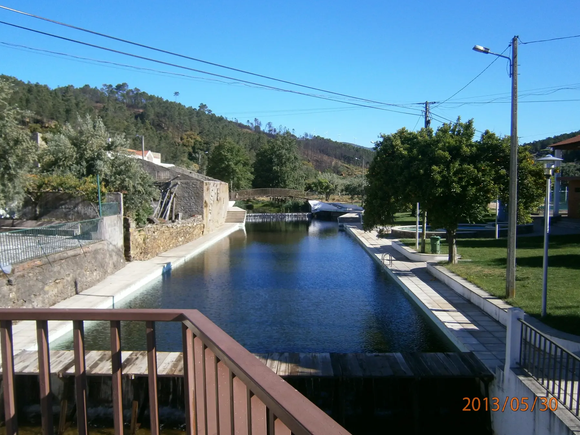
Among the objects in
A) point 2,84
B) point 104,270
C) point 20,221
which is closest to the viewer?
point 2,84

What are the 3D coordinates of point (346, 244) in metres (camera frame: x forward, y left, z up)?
(23.92, -2.90, -1.39)

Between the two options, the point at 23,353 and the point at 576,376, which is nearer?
the point at 576,376

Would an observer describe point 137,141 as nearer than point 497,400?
No

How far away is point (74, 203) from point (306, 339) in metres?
12.1

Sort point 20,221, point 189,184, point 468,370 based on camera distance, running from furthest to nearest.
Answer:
1. point 189,184
2. point 20,221
3. point 468,370

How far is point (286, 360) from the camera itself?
718 centimetres

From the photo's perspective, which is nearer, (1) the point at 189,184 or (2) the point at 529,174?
(2) the point at 529,174

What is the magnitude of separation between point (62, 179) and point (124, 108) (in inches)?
2538

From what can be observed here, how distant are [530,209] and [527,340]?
26.0 feet

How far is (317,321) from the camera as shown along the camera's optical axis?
10.4 metres

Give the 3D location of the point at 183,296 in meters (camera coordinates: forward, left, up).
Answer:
(12.46, 2.88, -2.13)

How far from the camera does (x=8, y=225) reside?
669 inches

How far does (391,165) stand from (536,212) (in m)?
17.5

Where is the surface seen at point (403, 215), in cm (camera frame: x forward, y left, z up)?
(3875, -939, 20)

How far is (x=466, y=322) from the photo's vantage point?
9.05m

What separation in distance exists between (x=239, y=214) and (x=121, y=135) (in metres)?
18.2

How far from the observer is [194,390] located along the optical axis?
172 centimetres

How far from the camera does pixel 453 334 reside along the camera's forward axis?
845 cm

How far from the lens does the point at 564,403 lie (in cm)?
460

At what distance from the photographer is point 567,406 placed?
4.69 meters

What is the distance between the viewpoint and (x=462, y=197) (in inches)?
483

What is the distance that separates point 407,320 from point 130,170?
42.9 ft
